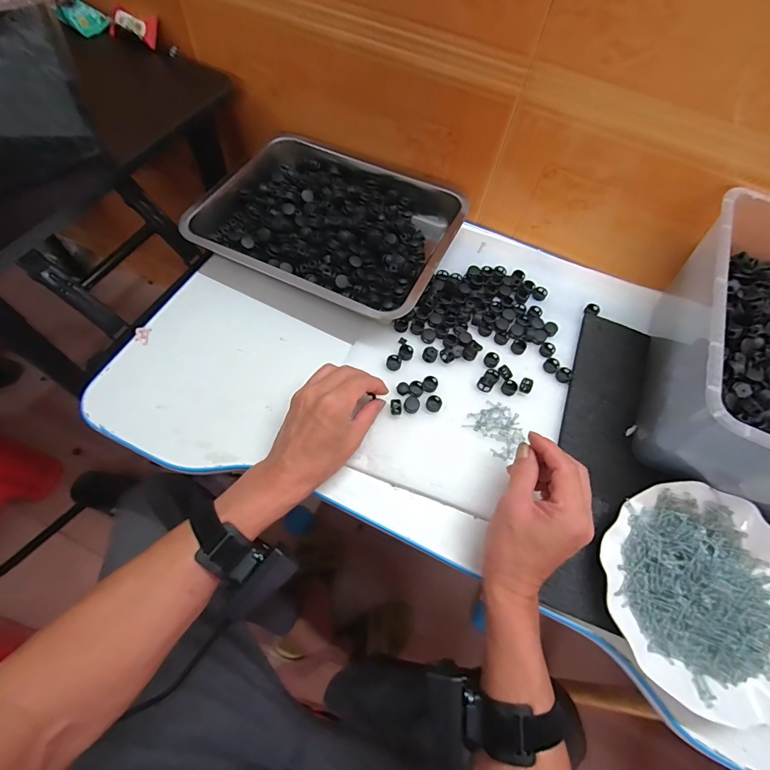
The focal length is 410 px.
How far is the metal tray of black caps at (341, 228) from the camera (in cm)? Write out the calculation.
Endpoints: (219, 184), (434, 271)
Actual span: about 30.8 cm
Span in the image = sqrt((434 - 219)^2 + (271 - 184)^2) = 232 px
Depth = focal length * actual span / span in the image = 410 * 30.8 / 232 = 54.4 cm
